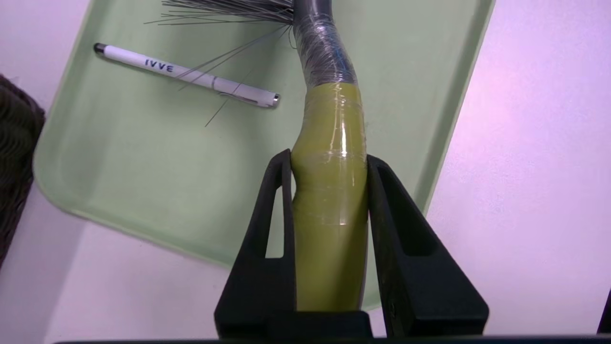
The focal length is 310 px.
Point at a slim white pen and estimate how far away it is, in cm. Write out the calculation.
Location: (186, 75)
Edge pixels: (93, 46), (277, 102)
Size in the image = sqrt((277 - 93)^2 + (102 - 46)^2) = 192 px
Physical size ≈ 13.9 cm
Depth = focal length * physical size / size in the image = 310 * 13.9 / 192 = 22.4 cm
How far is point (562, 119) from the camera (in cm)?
21.3
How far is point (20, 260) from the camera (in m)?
0.219
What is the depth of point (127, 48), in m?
0.223
